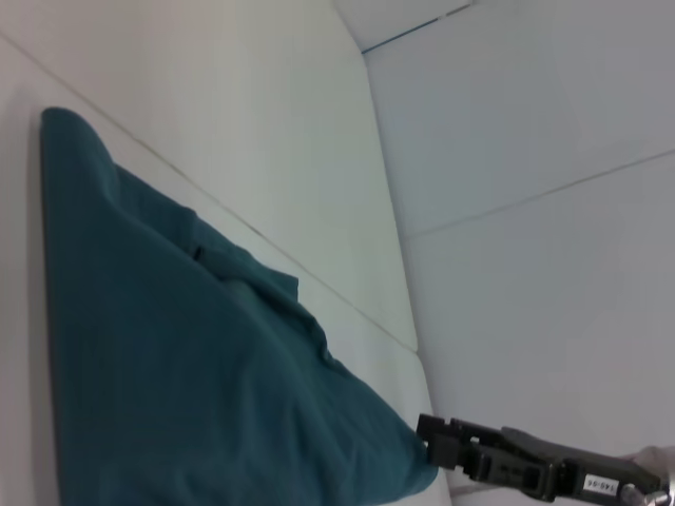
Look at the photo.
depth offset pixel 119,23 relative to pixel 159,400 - 0.117 m.
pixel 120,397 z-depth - 0.317 m.
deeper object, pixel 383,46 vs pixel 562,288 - Pixel 383,46.
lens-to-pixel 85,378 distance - 0.309 m.
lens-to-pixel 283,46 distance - 0.766 m.
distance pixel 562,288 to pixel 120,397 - 0.695 m.
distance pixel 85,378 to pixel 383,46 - 0.965 m.
